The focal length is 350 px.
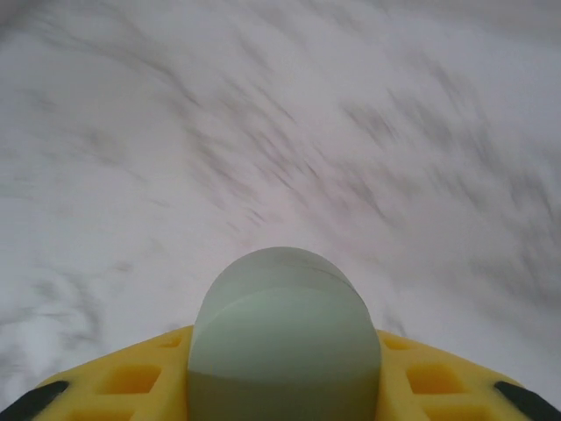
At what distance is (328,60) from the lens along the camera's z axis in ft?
1.326

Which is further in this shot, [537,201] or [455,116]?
[455,116]

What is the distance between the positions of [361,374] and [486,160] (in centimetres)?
30.7

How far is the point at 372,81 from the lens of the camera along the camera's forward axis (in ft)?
1.244

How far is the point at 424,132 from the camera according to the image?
339 millimetres

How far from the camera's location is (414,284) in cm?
27.9

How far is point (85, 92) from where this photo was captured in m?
0.458

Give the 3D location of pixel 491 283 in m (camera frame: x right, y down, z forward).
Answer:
(0.165, 0.055, 0.269)

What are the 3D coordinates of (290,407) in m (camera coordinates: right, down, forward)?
(0.002, 0.044, 0.077)

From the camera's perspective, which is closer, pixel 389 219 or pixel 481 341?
pixel 481 341

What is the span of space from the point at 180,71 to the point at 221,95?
7.8 centimetres

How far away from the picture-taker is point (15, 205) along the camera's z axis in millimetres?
392

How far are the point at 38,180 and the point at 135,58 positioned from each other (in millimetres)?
205

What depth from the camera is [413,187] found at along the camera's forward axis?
0.316 metres

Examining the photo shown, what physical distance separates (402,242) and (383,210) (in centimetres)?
3.4

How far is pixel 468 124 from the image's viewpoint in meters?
0.333

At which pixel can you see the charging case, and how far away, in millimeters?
(285, 343), 76 millimeters

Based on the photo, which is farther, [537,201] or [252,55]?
[252,55]
